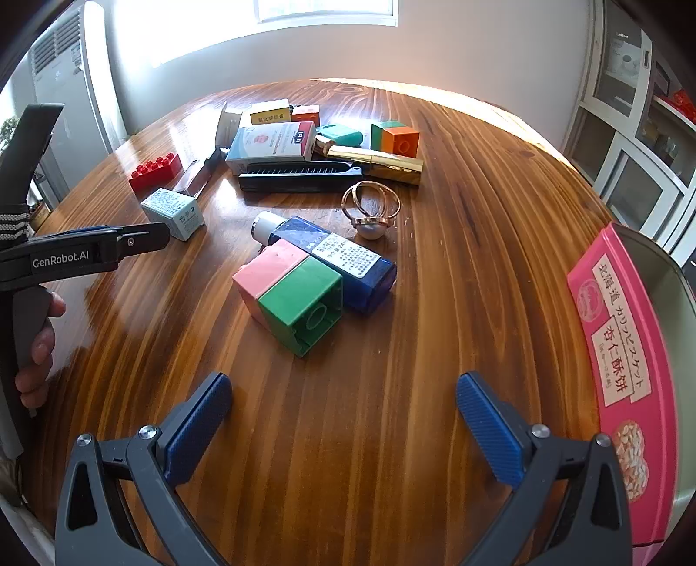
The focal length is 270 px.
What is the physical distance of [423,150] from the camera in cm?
25.4

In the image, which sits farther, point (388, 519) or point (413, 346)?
point (413, 346)

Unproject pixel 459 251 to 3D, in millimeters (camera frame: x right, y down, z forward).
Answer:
(77, -30, 163)

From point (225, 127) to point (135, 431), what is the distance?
282 mm

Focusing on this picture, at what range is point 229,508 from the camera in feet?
0.264

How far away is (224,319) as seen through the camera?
0.442 feet

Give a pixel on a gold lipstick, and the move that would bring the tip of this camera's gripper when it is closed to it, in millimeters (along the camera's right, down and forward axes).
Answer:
(378, 163), offset (28, -144, 66)

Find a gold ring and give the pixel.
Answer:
[370,209]

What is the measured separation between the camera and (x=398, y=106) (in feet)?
1.222

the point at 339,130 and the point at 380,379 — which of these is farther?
the point at 339,130

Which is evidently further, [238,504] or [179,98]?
[179,98]

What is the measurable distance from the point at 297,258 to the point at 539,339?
14.1 centimetres

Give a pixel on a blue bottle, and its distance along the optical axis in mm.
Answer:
(343, 257), 129 mm

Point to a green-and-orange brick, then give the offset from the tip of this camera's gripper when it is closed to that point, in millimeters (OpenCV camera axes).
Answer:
(396, 137), offset (47, -181, 78)

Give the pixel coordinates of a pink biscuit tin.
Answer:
(627, 370)

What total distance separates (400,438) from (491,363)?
0.060 meters

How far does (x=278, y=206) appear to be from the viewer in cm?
19.1

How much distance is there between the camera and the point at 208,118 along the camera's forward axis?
1.270 feet

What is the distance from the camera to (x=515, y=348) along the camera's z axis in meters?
0.122

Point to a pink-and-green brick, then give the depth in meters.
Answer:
[291, 291], 0.105 meters

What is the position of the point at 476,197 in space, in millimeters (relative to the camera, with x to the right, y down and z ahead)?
(117, -88, 202)

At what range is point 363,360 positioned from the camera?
4.80 inches

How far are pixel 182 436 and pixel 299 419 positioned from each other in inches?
2.06
